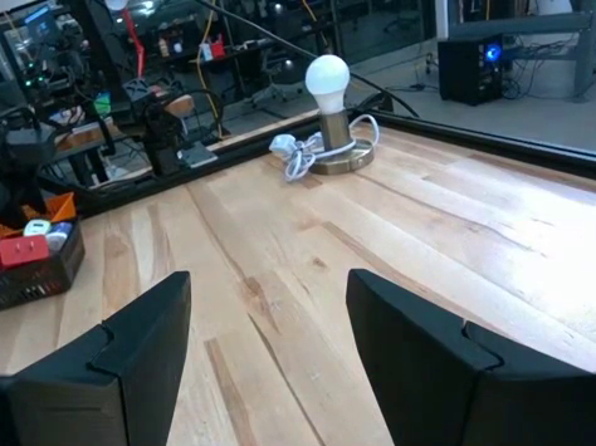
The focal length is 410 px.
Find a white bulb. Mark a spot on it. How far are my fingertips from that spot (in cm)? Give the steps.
Where the fingertips would meet: at (279, 292), depth ≈ 10.9 cm
White bulb: at (330, 73), depth ≈ 57.4 cm
Ahead = object depth - fingertip depth = 57.4 - 10.9 = 46.5 cm
Right of the fingertips ≈ 11.6 cm
Down from the fingertips ≈ -22.8 cm
Total distance = √(ahead² + right² + down²) = √(46.5² + 11.6² + (-22.8)²) = 53.1 cm
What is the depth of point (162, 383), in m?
0.081
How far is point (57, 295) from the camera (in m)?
0.474
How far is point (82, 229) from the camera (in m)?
0.650
